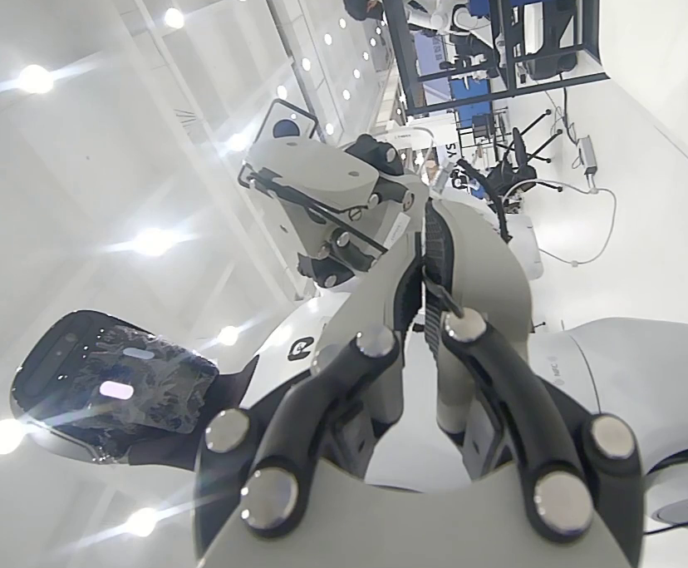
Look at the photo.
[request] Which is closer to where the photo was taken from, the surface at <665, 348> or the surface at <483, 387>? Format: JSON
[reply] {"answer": "surface at <483, 387>"}
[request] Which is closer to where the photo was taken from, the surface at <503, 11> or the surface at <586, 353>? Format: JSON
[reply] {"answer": "surface at <586, 353>"}
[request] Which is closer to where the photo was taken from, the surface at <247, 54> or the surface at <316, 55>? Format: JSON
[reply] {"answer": "surface at <247, 54>"}
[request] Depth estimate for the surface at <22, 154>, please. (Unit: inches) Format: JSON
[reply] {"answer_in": 129.6}
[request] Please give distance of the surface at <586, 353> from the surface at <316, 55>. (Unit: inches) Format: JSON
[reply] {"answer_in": 273.3}
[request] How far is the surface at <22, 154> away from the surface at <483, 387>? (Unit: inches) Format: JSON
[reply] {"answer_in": 167.3}
